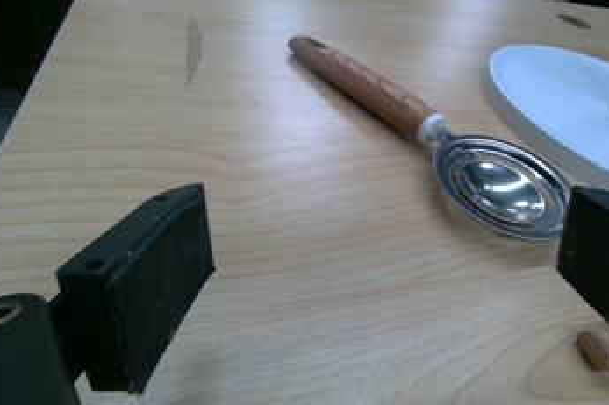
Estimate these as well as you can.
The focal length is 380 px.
the handle located at <401, 109> broader than 8 mm
Answer yes or no.
=> Yes
What distance is the wooden-handled metal egg separator located at <508, 188> from the camera at?
=> Approx. 181 mm
